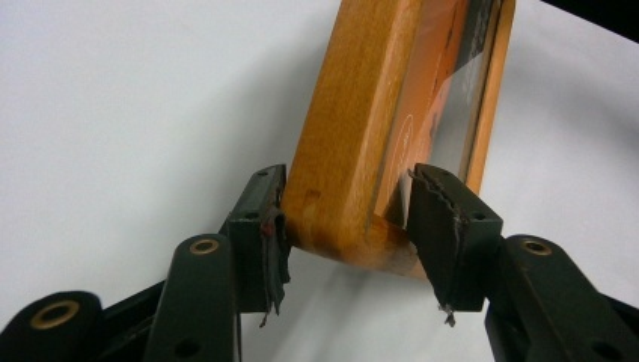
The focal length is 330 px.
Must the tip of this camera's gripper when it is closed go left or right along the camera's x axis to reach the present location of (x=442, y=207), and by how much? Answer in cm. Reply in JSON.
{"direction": "right", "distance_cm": 2.2}

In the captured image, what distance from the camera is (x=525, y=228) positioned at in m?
0.198

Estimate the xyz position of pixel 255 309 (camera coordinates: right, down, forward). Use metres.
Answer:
(-0.016, 0.032, 0.081)

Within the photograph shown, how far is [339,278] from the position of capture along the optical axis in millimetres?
164

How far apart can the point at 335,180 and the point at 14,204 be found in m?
0.170

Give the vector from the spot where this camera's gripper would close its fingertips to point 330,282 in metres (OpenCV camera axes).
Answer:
(-0.004, 0.043, 0.049)

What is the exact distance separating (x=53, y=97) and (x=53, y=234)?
91 mm

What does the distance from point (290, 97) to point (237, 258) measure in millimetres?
165

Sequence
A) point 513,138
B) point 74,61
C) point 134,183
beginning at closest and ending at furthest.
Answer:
1. point 134,183
2. point 74,61
3. point 513,138

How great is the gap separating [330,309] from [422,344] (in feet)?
0.152

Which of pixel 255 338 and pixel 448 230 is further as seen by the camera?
pixel 255 338

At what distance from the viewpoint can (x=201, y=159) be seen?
0.187 metres

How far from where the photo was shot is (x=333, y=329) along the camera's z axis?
0.497 feet

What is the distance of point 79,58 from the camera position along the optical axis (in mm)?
212

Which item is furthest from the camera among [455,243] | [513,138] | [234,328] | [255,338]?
[513,138]

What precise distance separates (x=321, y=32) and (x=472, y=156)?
18.0cm

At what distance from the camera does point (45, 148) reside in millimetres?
175

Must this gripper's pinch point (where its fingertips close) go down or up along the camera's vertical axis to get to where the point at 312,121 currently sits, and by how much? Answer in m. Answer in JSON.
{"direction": "up", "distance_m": 0.025}

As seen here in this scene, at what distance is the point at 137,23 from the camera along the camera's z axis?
237mm

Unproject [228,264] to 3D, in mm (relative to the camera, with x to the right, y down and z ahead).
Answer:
(-18, 17, 66)

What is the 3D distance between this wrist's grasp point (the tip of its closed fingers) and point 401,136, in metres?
0.029

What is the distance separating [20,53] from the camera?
20.6 cm

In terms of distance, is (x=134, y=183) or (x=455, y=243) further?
(x=134, y=183)

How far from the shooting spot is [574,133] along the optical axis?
0.823 ft

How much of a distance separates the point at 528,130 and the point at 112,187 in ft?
0.914

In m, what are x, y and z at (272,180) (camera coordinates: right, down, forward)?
(-0.014, 0.000, 0.095)

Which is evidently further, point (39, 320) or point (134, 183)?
point (134, 183)
